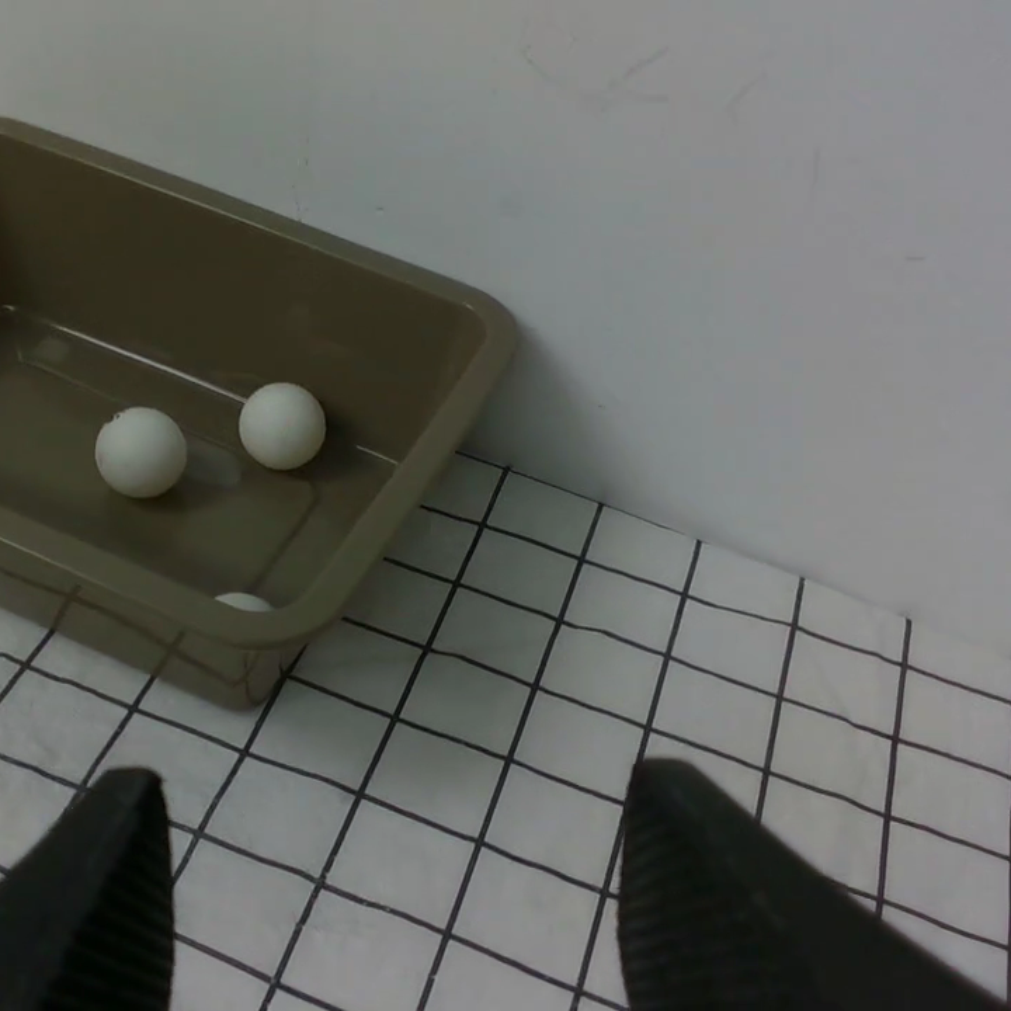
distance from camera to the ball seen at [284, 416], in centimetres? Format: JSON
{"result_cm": 56.9}

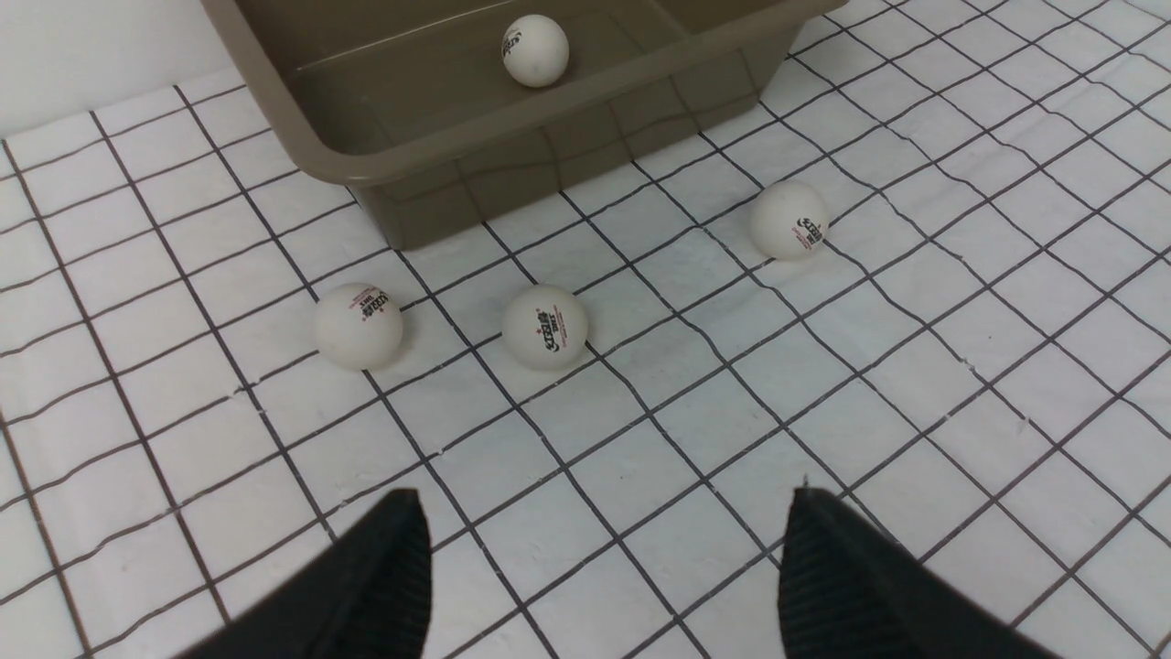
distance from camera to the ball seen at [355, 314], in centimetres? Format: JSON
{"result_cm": 36.5}

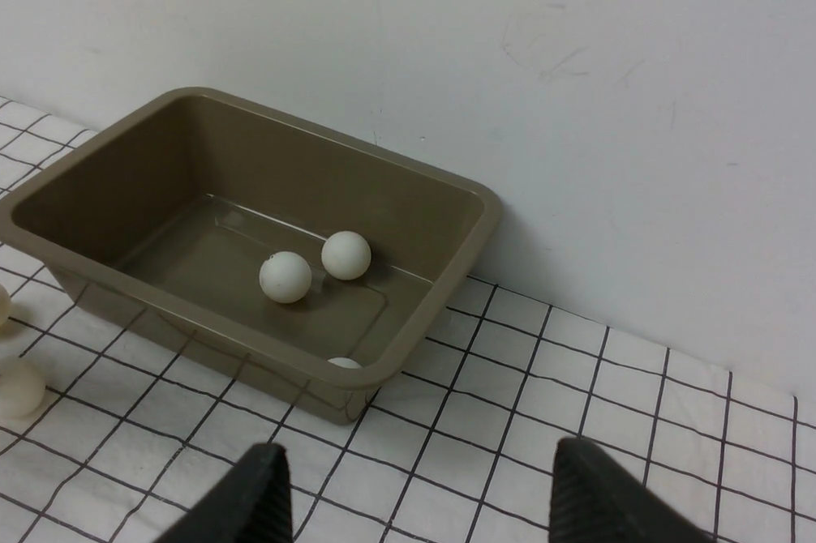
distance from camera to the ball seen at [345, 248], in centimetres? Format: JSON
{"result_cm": 57.3}

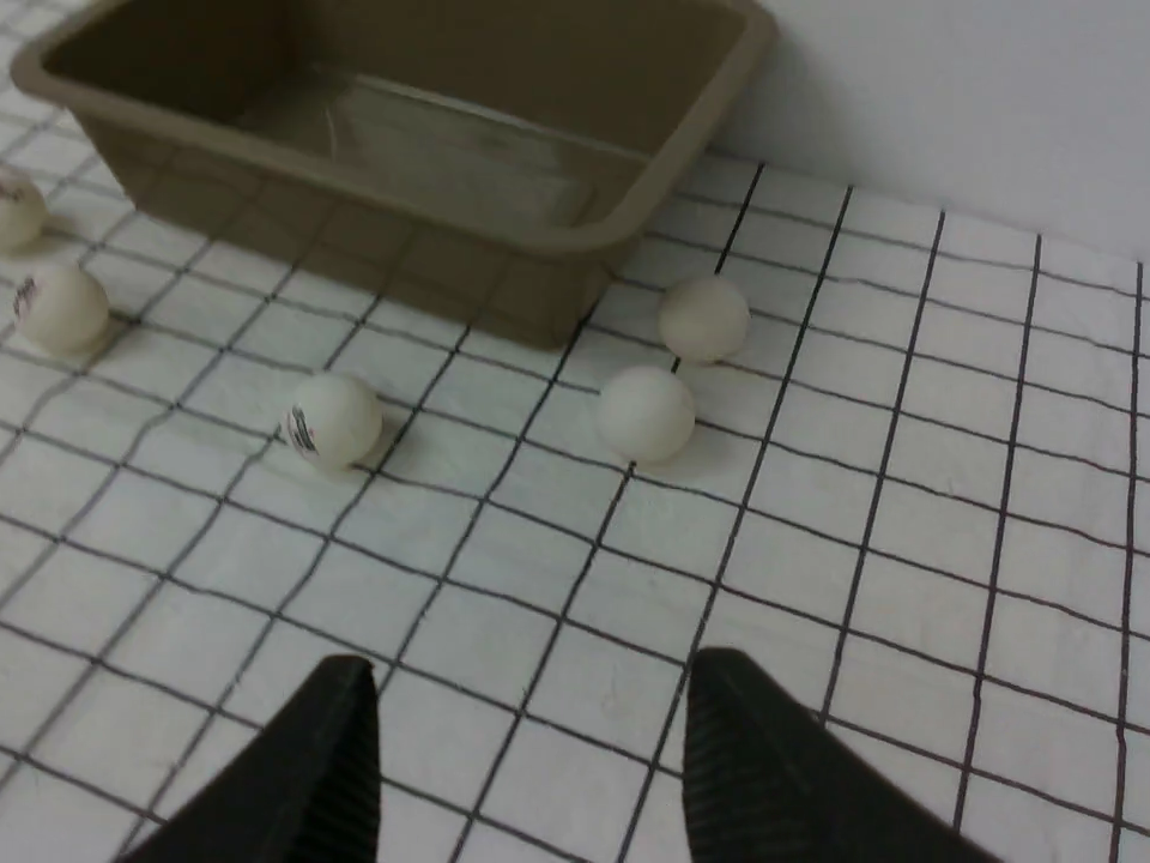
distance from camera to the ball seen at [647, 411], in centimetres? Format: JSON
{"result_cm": 42.4}

